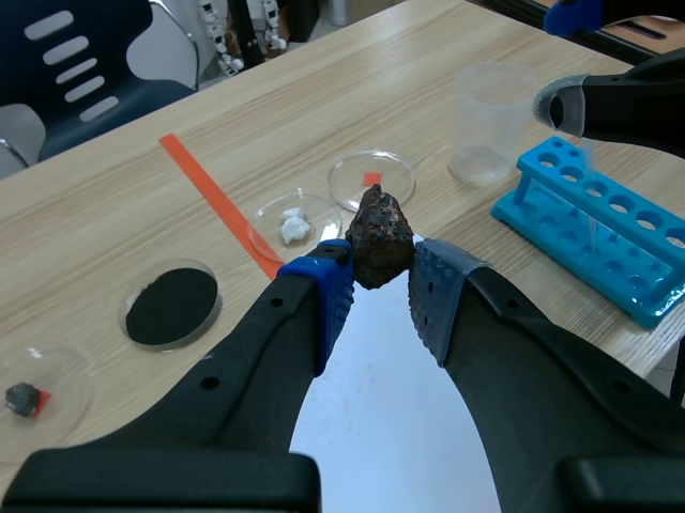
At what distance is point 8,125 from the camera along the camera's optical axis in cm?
97.5

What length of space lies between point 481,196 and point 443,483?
0.883 feet

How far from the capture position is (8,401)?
11.95 inches

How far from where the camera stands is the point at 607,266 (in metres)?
0.344

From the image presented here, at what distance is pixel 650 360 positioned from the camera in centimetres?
31.1

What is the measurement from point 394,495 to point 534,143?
385 millimetres

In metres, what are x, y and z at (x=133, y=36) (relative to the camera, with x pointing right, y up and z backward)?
(-0.522, 0.558, -1.020)

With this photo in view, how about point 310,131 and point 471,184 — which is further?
point 310,131

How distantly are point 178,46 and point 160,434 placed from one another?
1815 mm

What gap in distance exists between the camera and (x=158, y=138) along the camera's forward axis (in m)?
0.514

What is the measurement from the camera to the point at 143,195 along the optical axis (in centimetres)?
45.4

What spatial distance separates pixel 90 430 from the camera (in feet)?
1.006

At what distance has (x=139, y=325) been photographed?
353mm

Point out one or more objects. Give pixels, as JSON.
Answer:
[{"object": "mineral", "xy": [378, 236]}, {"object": "blue tube rack", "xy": [599, 230]}]

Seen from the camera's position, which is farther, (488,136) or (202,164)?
(202,164)

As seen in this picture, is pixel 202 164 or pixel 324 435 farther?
pixel 202 164

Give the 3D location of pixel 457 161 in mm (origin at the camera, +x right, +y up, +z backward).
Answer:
(112, 104, -426)

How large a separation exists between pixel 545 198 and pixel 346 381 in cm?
25.3
